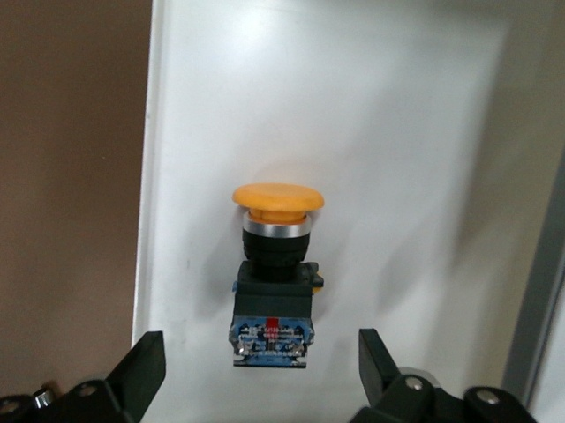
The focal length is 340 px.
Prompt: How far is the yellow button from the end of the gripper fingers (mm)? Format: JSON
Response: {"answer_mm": 66}

